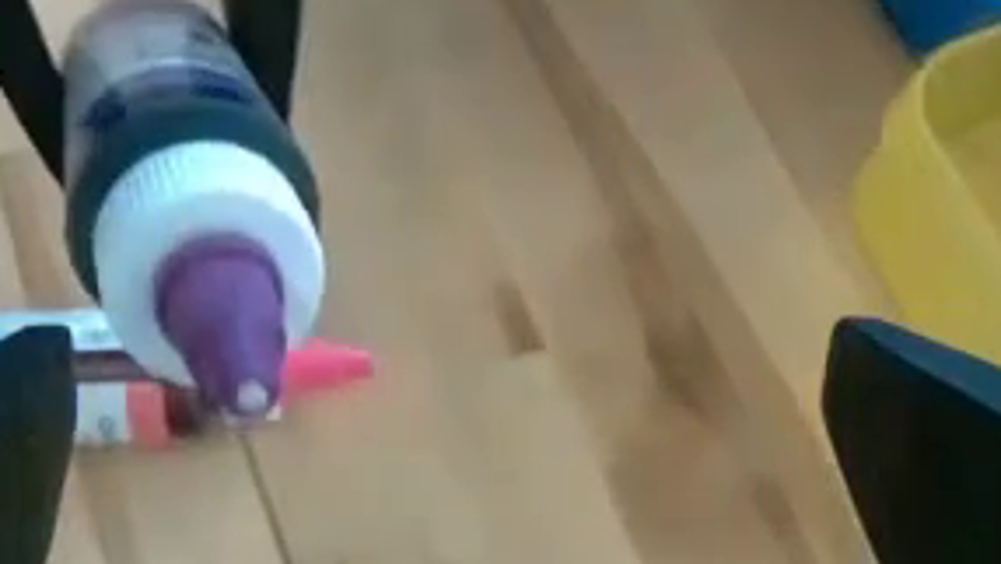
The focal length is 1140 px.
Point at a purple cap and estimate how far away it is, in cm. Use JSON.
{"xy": [218, 296], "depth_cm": 13.0}
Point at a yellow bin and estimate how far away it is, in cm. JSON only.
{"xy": [995, 127], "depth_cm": 34.0}
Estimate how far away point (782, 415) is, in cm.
31.3
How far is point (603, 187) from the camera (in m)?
0.336
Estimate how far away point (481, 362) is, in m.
0.318
